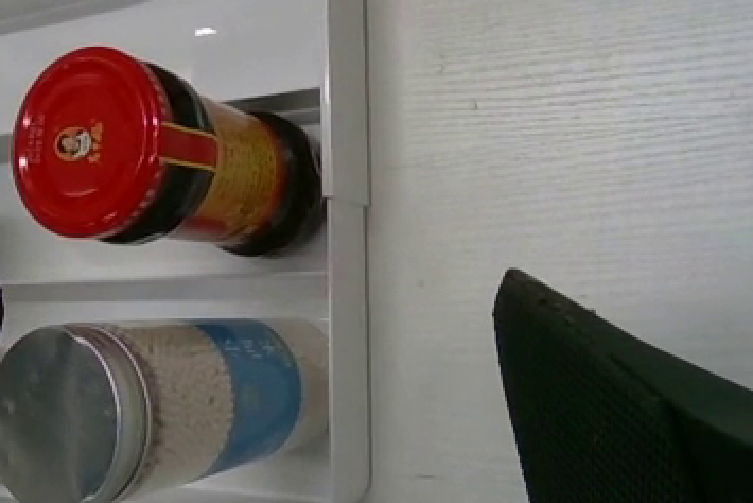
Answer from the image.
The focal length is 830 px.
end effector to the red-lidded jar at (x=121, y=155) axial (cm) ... 9.9
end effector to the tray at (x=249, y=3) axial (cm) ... 25.6
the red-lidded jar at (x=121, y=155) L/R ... left
